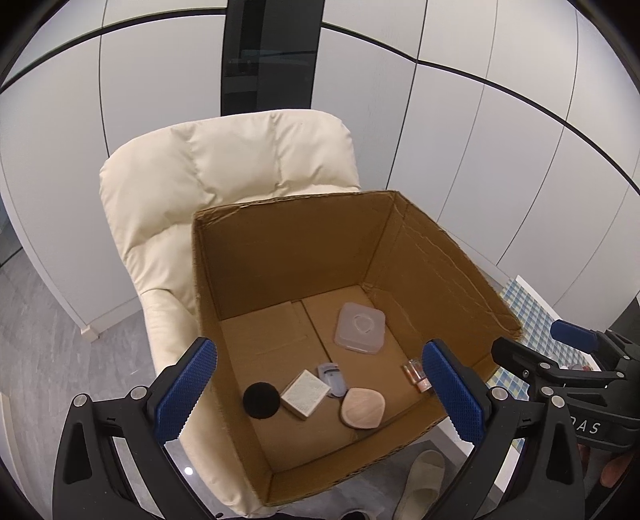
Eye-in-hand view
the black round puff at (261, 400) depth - 30.6 cm
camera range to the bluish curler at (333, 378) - 33.9 cm
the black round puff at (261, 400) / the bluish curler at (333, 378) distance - 11.1 cm
